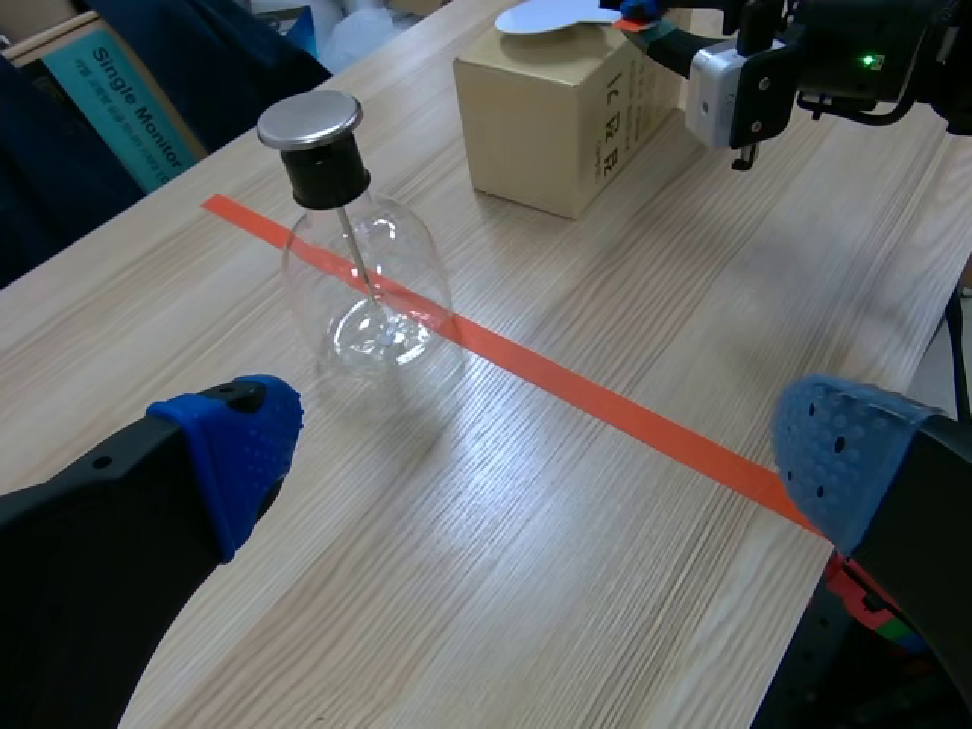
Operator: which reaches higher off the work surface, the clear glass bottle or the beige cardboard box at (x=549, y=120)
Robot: The clear glass bottle.
